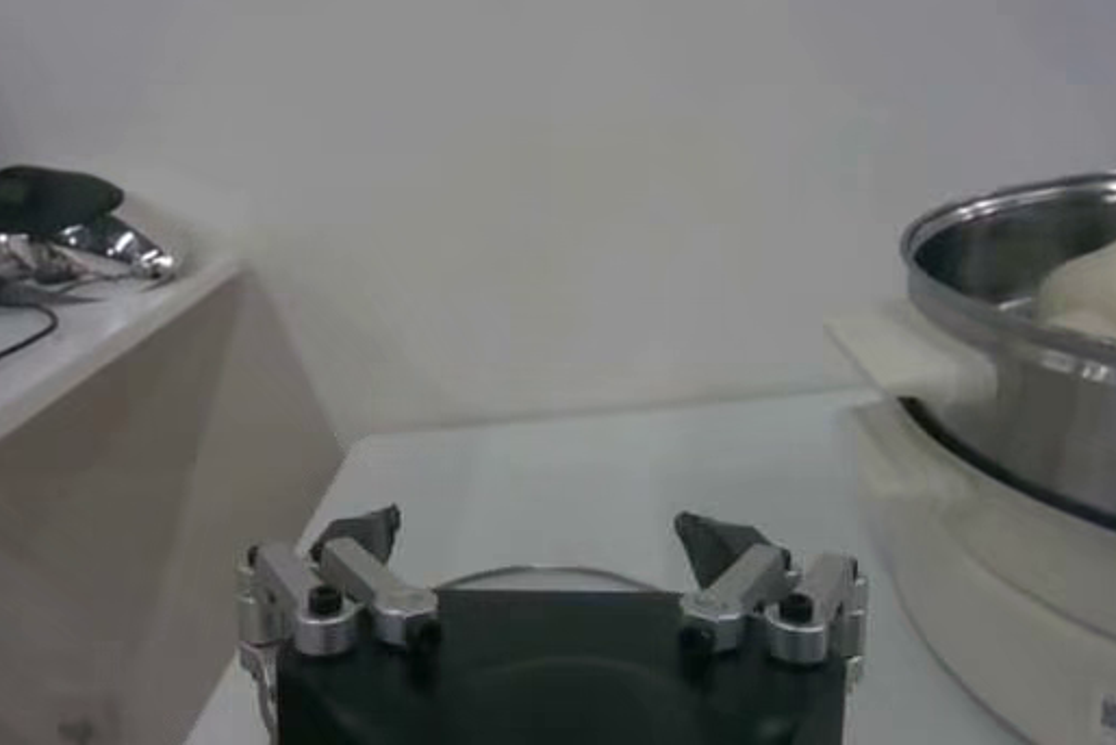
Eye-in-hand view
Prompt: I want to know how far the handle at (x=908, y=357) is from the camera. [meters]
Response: I'd estimate 0.312 meters.

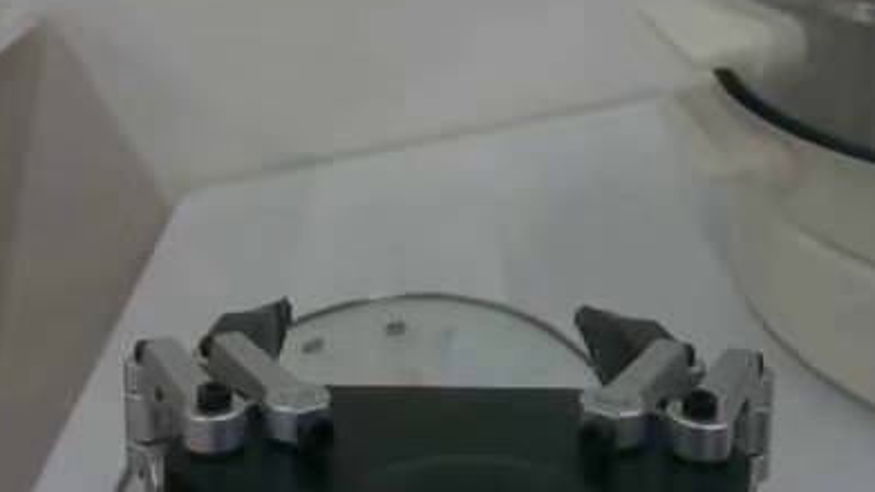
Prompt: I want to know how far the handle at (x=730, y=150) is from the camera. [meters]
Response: I'd estimate 0.343 meters.

